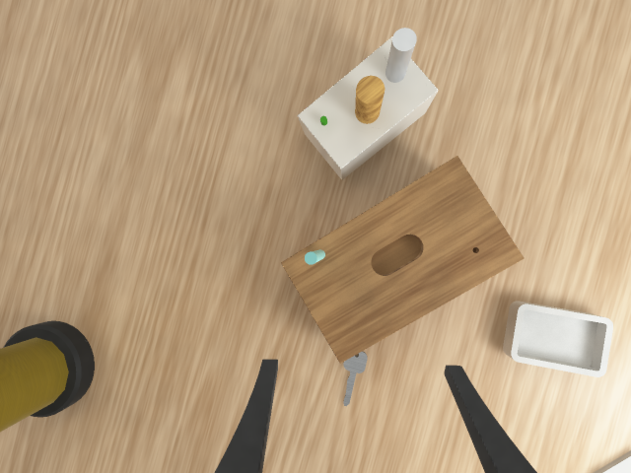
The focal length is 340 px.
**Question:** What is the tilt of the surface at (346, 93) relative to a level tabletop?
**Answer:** about 0°

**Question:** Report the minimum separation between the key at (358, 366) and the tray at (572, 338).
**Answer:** about 121 mm

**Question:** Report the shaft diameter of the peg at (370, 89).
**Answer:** about 20 mm

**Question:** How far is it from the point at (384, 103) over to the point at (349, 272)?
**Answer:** about 138 mm

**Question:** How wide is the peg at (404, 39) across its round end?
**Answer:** about 16 mm

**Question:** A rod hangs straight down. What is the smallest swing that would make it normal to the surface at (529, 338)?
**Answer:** about 0°

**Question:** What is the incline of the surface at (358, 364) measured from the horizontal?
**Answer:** about 0°

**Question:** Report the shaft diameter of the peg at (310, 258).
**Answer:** about 8 mm

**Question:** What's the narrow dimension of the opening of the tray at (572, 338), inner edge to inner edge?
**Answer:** about 40 mm

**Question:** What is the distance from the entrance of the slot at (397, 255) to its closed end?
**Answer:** about 10 mm

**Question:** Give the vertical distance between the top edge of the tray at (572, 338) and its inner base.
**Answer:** about 11 mm

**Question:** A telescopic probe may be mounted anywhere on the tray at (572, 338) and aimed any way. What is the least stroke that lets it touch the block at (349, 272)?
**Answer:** about 44 mm

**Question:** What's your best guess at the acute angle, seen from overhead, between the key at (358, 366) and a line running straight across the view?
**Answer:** about 77°

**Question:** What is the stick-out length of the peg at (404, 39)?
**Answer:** about 44 mm

